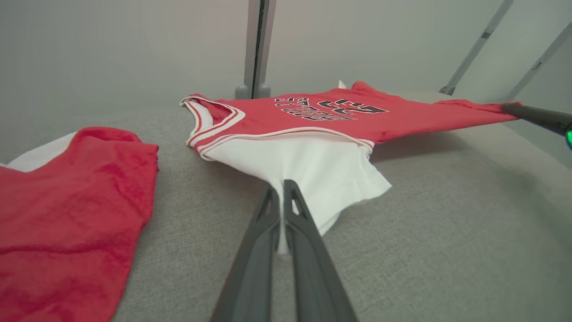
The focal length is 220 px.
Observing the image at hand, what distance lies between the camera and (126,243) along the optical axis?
13.8 centimetres

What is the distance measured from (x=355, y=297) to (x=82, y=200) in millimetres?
195

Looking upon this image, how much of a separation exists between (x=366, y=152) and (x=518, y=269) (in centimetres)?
20.5

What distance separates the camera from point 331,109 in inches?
13.07

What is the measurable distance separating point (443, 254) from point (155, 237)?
249mm

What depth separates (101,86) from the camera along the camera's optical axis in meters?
0.483

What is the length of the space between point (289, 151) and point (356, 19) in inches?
26.55

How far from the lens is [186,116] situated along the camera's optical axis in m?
0.286

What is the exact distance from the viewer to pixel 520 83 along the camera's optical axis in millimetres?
964

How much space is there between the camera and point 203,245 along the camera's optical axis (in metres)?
0.164

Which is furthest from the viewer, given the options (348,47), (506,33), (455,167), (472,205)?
(506,33)

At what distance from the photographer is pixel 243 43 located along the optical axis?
0.557 meters

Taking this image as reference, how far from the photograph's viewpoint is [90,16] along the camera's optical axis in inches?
15.50

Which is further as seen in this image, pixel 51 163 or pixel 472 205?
pixel 472 205

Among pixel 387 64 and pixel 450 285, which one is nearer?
pixel 450 285

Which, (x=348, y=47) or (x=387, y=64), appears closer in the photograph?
(x=348, y=47)

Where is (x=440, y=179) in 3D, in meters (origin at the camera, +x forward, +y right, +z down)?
(0.279, 0.200, 0.009)

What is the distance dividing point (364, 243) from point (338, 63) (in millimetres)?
683

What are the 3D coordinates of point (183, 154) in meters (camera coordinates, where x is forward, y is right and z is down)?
(0.229, -0.107, -0.019)

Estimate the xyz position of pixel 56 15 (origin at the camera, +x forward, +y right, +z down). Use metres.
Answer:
(0.369, -0.425, -0.291)

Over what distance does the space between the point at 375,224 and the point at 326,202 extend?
0.293 feet

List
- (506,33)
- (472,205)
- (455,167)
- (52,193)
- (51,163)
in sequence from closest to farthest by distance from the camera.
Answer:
1. (52,193)
2. (51,163)
3. (472,205)
4. (455,167)
5. (506,33)

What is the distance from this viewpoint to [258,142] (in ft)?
0.574
